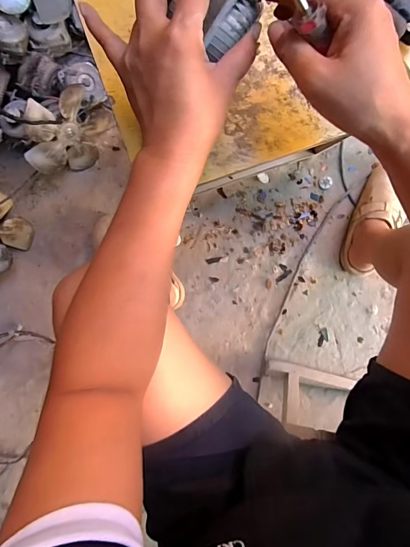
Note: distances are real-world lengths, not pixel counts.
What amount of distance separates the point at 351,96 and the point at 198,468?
369 millimetres

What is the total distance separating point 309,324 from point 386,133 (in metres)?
0.62

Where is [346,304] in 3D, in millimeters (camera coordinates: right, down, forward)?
(313, 65, 804)

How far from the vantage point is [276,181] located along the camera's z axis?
2.542 ft

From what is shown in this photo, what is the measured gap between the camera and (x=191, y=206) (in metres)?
0.80

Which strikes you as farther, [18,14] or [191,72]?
[18,14]

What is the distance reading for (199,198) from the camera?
2.581 feet

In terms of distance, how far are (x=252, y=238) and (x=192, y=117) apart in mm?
550

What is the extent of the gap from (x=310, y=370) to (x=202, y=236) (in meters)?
0.38

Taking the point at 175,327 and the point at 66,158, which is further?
the point at 66,158

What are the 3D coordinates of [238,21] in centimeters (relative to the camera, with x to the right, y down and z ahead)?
(2.6, -19.3, 25.9)

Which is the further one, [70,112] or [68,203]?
[68,203]

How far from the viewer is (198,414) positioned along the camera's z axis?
0.39 metres

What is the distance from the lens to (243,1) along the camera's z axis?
0.26m

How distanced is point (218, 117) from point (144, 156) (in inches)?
2.51

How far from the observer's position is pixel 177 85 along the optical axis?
0.784 ft

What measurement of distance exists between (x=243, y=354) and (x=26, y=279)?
1.714 ft

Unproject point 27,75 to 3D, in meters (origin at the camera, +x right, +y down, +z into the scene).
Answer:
(-0.354, -0.396, 0.686)

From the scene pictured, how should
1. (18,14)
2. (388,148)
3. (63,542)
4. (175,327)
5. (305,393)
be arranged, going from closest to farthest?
(63,542) < (388,148) < (175,327) < (18,14) < (305,393)

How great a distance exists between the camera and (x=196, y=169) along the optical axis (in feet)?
0.89

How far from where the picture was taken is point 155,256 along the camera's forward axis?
0.27 meters

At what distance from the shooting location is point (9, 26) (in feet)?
2.08

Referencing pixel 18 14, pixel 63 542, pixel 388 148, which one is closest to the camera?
pixel 63 542
